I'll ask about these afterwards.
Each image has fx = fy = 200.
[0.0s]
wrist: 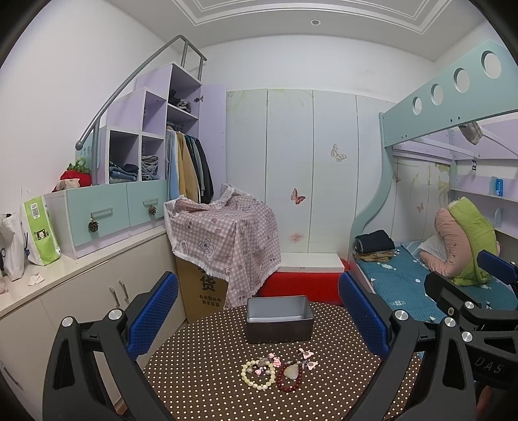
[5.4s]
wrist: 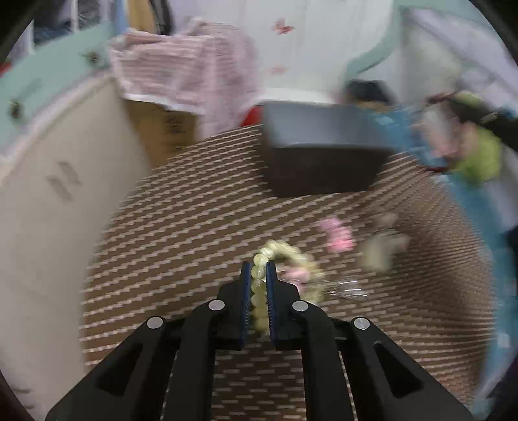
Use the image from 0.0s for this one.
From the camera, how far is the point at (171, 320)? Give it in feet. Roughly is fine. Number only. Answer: 4
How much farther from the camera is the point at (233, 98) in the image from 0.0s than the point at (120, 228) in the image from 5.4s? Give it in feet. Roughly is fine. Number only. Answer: 5
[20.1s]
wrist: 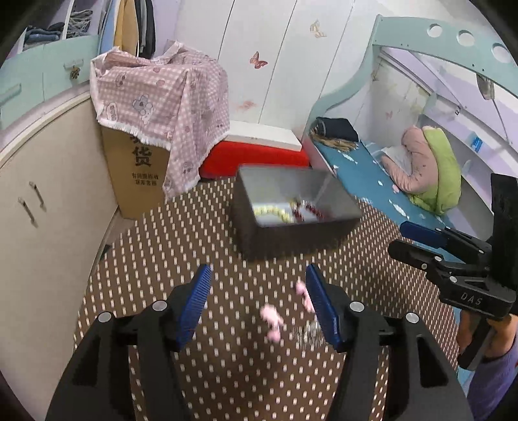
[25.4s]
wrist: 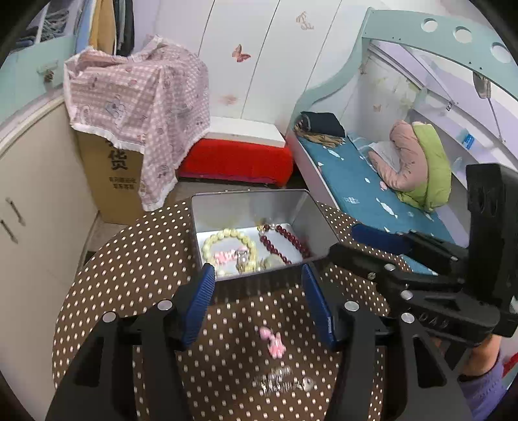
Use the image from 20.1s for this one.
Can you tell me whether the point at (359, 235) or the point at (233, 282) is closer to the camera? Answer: point at (233, 282)
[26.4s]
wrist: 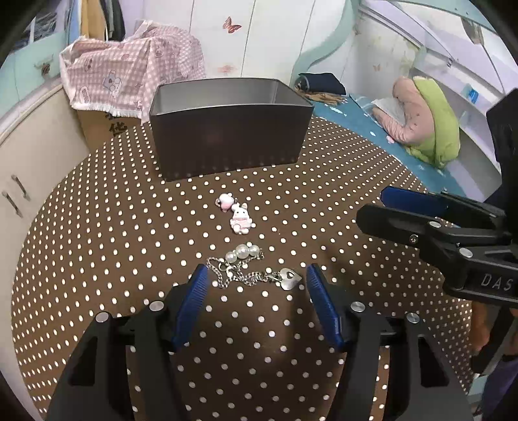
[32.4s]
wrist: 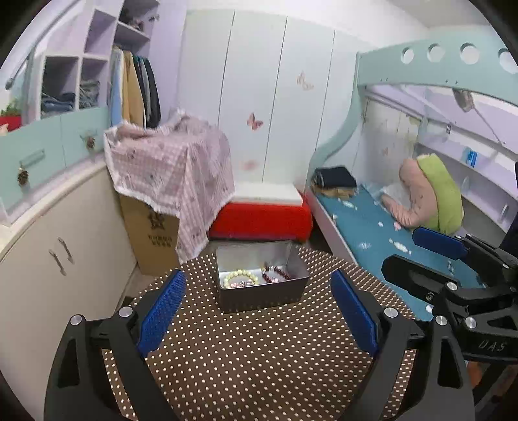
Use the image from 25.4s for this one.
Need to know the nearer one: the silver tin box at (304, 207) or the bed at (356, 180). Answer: silver tin box
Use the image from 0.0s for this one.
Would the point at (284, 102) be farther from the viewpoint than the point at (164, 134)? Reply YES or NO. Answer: YES.
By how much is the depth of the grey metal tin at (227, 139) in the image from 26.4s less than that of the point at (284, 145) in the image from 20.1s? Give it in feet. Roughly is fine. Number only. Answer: 4
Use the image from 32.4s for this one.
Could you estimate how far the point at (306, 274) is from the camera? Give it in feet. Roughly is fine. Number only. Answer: 1
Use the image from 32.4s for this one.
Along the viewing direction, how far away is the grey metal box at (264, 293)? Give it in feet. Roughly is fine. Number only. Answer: 1
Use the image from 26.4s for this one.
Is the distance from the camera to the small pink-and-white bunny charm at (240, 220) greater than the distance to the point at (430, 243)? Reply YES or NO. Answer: YES.
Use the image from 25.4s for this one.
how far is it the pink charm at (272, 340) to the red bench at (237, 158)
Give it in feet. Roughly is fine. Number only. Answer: 4
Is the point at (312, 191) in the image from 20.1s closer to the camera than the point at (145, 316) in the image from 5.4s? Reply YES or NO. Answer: NO.
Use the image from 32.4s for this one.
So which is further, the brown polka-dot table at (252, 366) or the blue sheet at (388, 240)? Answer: blue sheet
